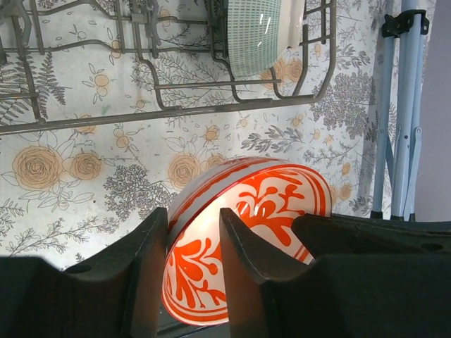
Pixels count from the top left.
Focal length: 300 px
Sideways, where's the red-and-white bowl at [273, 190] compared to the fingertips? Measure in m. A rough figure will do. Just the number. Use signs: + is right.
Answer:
0.05
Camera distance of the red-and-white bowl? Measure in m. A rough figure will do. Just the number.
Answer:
0.20
